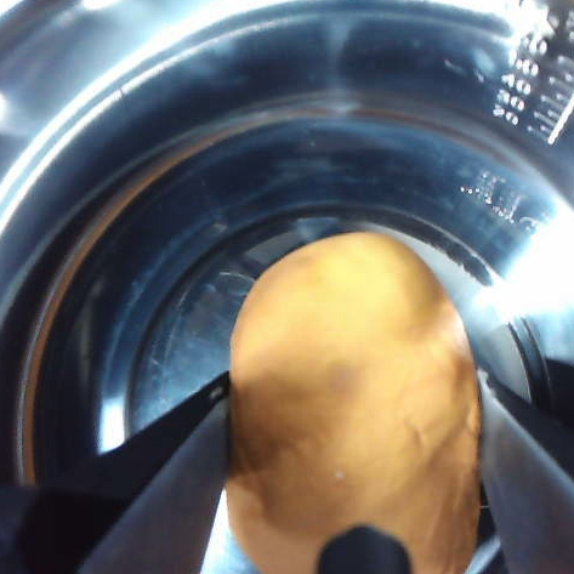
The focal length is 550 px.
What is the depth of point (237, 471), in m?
0.115
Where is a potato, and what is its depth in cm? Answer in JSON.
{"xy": [354, 413], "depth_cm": 10.4}
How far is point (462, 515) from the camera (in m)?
0.112
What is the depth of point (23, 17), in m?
0.103
